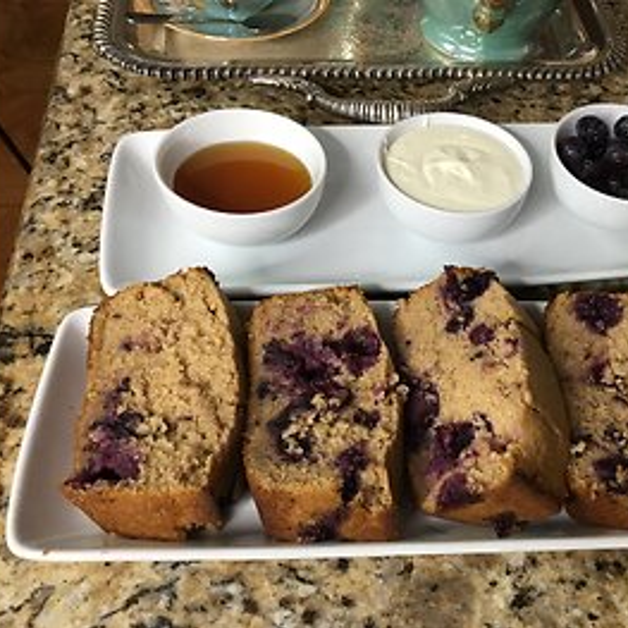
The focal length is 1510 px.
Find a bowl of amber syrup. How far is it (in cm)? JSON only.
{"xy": [239, 175], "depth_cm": 76.0}
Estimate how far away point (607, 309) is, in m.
0.689
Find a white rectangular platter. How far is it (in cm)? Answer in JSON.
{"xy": [244, 531], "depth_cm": 63.8}
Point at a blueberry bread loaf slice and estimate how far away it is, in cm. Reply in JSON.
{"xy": [161, 409], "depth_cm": 64.2}
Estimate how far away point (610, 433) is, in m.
0.650
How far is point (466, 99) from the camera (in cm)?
84.6
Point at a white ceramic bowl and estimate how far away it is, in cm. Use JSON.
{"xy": [230, 134], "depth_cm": 77.0}
